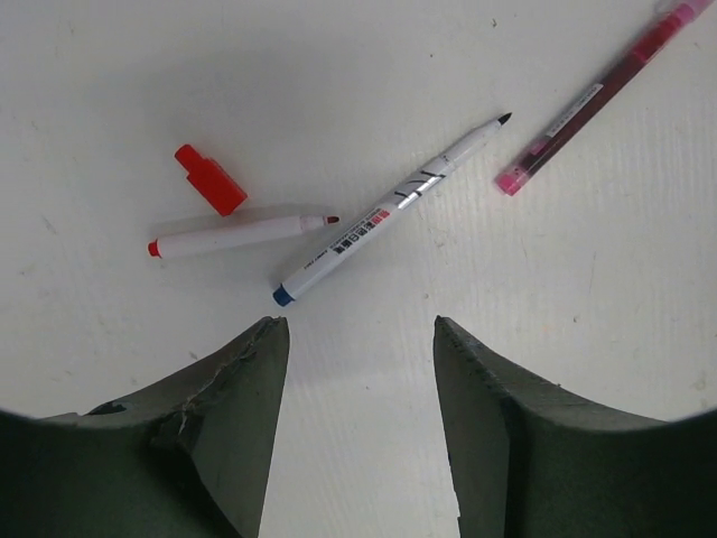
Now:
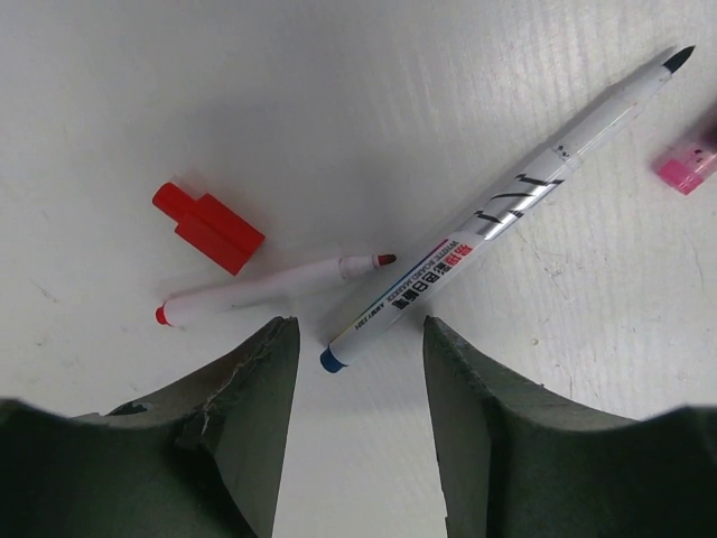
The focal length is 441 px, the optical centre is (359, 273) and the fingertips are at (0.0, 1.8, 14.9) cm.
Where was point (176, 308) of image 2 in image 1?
[167, 243]
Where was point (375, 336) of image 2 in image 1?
[318, 277]
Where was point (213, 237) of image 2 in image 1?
[213, 185]
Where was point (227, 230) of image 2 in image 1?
[224, 183]
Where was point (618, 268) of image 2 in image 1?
[478, 244]
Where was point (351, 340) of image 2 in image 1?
[300, 279]
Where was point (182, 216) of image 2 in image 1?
[192, 169]
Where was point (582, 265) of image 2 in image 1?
[456, 240]
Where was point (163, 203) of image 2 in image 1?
[181, 157]
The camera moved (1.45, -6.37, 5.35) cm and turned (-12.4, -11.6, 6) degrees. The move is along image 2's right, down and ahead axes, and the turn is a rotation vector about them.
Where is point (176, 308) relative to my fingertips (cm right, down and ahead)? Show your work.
Same point in image 1: (167, 243)
Lens distortion: small
With the camera's turn undone = (167, 243) rotated by (12.4, 11.6, -6) degrees = (255, 165)
Parallax in y = 165 - 308 = -143 px
Pixels from centre = 165 - 273 = -108 px
Depth = (focal length × move down - pixels from centre × move ahead) / parallax = (441 × (-6.37) - (-108) × 5.35) / (-143) = (-2809.17 - (-577.8)) / (-143) = -2231.37 / (-143) = 15.6 cm
Right of the camera = (x - centre x) × depth / focal length = (176 - 359) × 15.6 / 441 = -6.5 cm
Down from the camera = (y - centre y) × depth / focal length = (308 - 273) × 15.6 / 441 = 1.2 cm
From the fingertips = (right, down, depth) - fingertips = (-6.5, 1.2, 15.6) - (0.0, 1.8, 14.9) = (-6.5, -0.6, 0.7) cm
Would closing now pinch that exact spot? no
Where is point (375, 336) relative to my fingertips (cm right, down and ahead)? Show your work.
Same point in image 1: (318, 277)
Lens distortion: small
With the camera's turn undone = (318, 277) rotated by (12.4, 11.6, -6) degrees = (403, 180)
Parallax in y = 180 - 336 = -156 px
Pixels from centre = 180 - 273 = -93 px
Depth = (focal length × move down - pixels from centre × move ahead) / parallax = (441 × (-6.37) - (-93) × 5.35) / (-156) = (-2809.17 - (-497.55)) / (-156) = -2311.62 / (-156) = 14.8 cm
Right of the camera = (x - centre x) × depth / focal length = (375 - 359) × 14.8 / 441 = 0.5 cm
Down from the camera = (y - centre y) × depth / focal length = (336 - 273) × 14.8 / 441 = 2.1 cm
From the fingertips = (right, down, depth) - fingertips = (0.5, 2.1, 14.8) - (0.0, 1.8, 14.9) = (0.5, 0.3, -0.1) cm
Would closing now pinch that exact spot? yes
